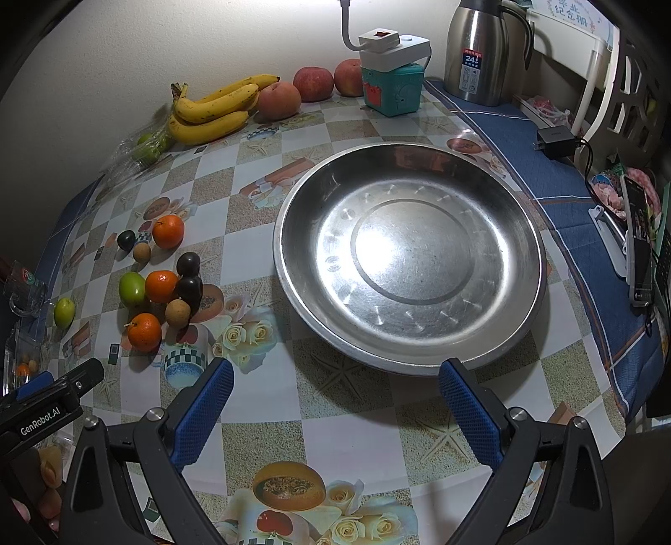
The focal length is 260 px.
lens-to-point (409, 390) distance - 0.168 m
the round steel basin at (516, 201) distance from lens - 0.193 m
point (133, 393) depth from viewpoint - 0.183 m
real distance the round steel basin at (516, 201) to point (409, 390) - 0.200 m
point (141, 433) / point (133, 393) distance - 0.201 m
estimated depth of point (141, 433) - 0.053 m
